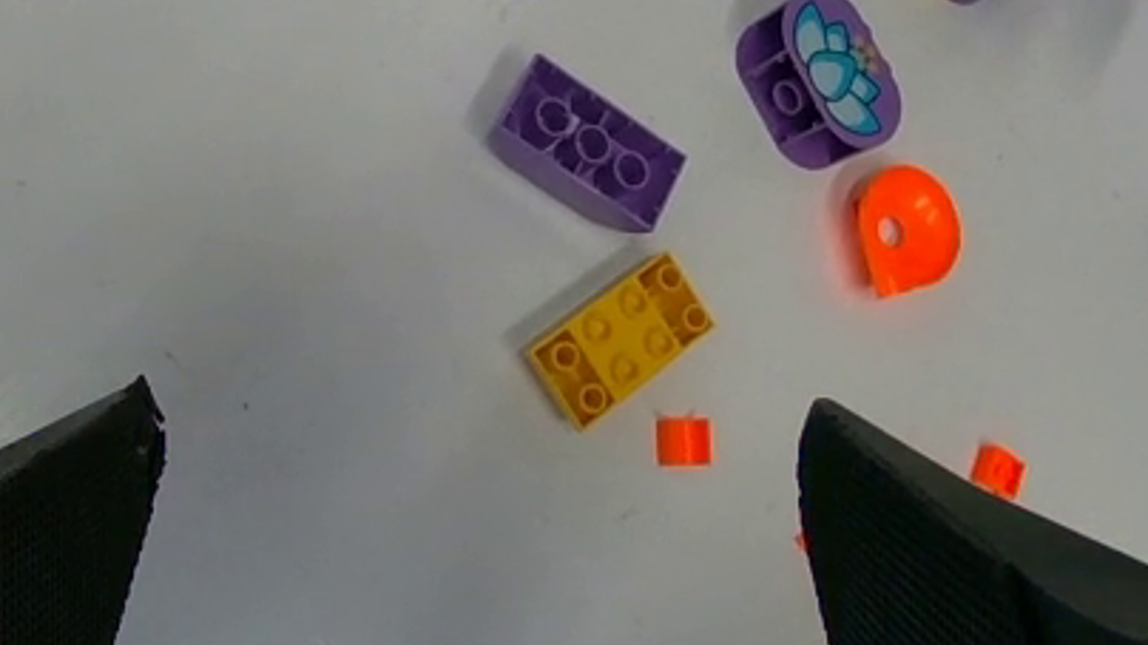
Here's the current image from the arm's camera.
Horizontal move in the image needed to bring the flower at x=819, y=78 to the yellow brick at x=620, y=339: left.
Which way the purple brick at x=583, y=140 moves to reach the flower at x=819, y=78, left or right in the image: right.
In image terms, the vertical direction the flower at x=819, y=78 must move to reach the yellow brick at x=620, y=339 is down.
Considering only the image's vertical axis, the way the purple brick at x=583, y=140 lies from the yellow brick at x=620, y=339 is up.
